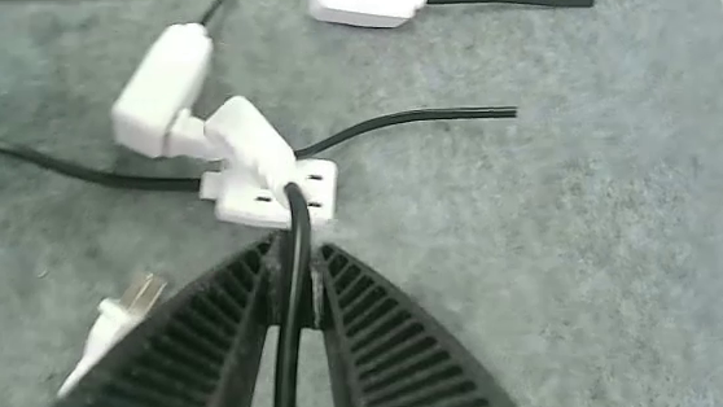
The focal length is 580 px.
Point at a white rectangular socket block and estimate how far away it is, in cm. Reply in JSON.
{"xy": [248, 202], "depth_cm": 24.3}
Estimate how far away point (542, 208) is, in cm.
31.9
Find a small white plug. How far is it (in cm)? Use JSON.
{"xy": [165, 84], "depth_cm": 22.7}
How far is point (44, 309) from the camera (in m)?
0.226
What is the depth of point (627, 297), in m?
0.329
